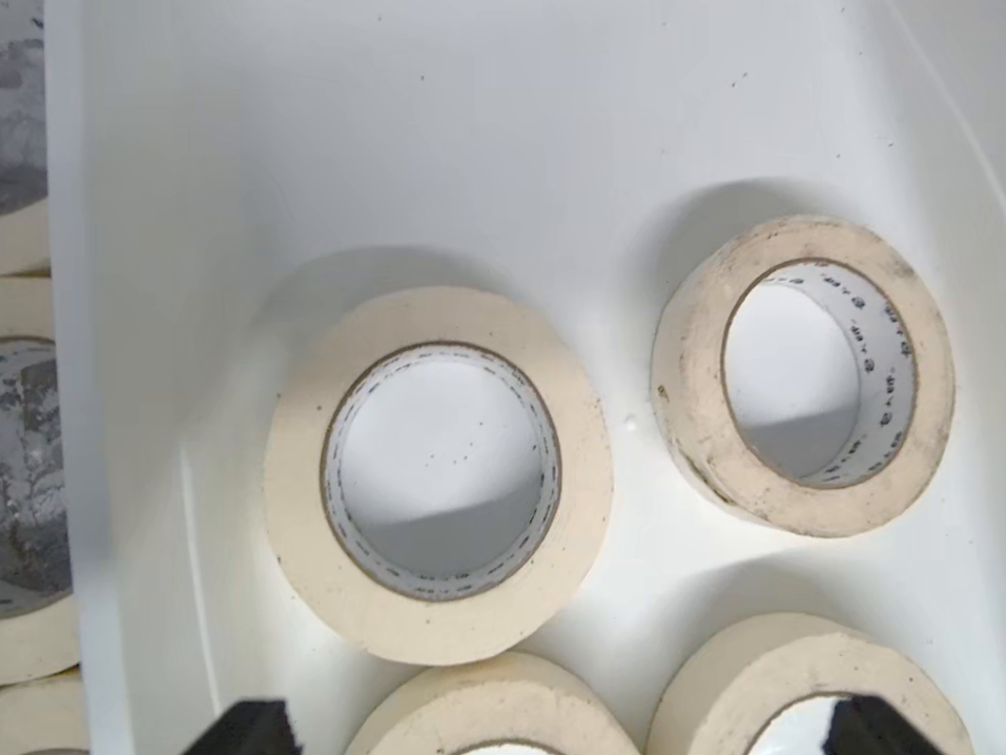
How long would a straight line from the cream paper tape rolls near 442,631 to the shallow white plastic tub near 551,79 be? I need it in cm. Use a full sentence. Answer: Measured in 3D, the distance from the cream paper tape rolls near 442,631 to the shallow white plastic tub near 551,79 is 20.9 centimeters.
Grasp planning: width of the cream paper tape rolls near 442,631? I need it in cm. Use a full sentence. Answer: To grasp the cream paper tape rolls near 442,631, the gripper must open about 11.5 centimeters.
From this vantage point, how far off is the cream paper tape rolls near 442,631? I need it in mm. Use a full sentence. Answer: The estimated depth of the cream paper tape rolls near 442,631 from the camera is 229 millimeters.
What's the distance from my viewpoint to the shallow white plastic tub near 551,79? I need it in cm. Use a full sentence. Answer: The distance between the lens and the shallow white plastic tub near 551,79 is 30.1 centimeters.
